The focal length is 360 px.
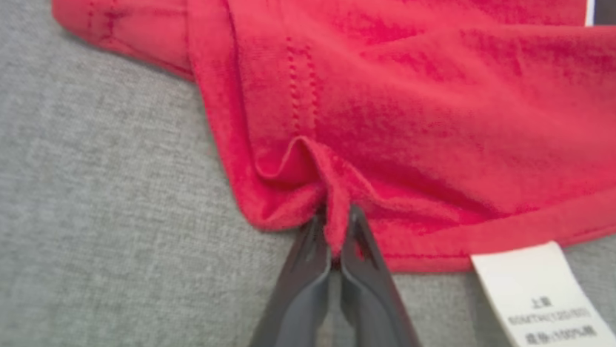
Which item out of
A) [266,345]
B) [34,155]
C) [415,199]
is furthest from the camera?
[415,199]

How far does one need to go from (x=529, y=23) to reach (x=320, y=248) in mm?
125

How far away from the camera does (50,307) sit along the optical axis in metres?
0.07

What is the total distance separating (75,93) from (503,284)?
12.0cm

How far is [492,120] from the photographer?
0.349ft

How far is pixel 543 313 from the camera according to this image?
0.270 ft

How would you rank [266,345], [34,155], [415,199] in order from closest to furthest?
[266,345]
[34,155]
[415,199]

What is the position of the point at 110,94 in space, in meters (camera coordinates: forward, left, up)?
(0.094, 0.050, 0.020)

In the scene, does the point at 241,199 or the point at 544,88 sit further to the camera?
the point at 544,88

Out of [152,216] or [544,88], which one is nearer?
[152,216]

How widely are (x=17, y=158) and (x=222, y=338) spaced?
60mm

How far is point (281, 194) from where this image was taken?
0.310 feet

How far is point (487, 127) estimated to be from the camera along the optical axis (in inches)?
4.16

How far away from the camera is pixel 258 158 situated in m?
0.10

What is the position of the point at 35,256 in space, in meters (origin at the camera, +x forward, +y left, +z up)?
(0.073, 0.055, -0.017)

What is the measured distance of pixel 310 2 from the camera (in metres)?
0.12

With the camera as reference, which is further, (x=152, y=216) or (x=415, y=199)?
(x=415, y=199)

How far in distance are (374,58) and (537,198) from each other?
0.225 ft

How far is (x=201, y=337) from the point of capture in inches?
2.92

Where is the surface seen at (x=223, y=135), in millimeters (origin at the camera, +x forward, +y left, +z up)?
(96, 22, 10)

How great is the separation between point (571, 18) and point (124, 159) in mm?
168

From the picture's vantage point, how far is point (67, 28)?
0.319ft

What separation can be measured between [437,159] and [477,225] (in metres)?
0.02
